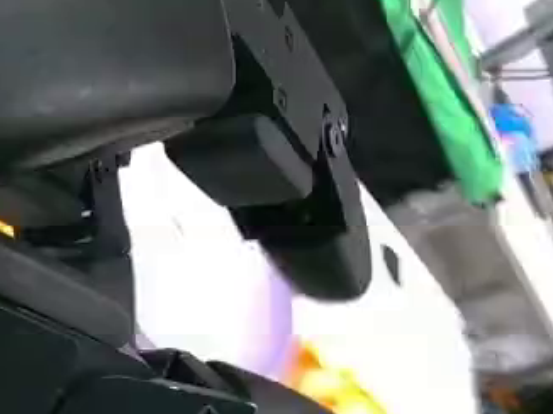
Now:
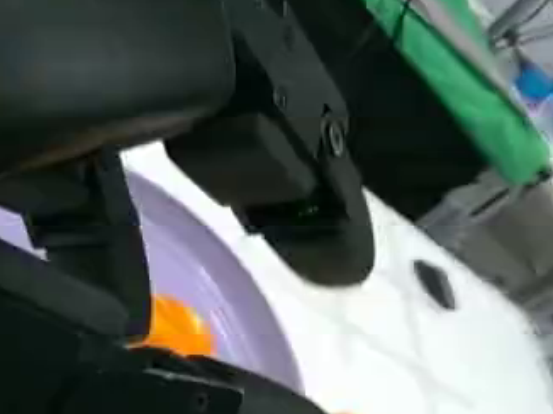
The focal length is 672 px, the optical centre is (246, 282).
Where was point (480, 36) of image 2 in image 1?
[471, 64]
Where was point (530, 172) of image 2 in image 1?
[486, 193]
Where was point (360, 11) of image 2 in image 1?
[380, 20]
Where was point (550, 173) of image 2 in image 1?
[502, 199]
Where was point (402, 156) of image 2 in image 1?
[383, 155]
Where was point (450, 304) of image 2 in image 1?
[401, 285]
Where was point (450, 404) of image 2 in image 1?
[388, 360]
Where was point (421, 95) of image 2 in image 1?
[412, 106]
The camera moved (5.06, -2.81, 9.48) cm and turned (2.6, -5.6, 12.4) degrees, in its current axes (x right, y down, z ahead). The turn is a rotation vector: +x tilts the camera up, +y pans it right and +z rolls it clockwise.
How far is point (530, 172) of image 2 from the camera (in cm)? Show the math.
Match in image 1: (486, 193)
Lens distortion: small
With the camera's turn undone = (486, 193) rotated by (-2.6, 5.6, -12.4) degrees = (538, 163)
Disparity in y = 163 - 172 = -9 px, too small to triangulate
Depth by eye ~ 84.0 cm
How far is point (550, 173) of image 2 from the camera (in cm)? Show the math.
Match in image 1: (502, 199)
Lens distortion: small
With the camera's turn undone = (502, 199) rotated by (-2.6, 5.6, -12.4) degrees = (556, 165)
Disparity in y = 165 - 173 = -8 px, too small to triangulate
Depth by eye ~ 87.3 cm
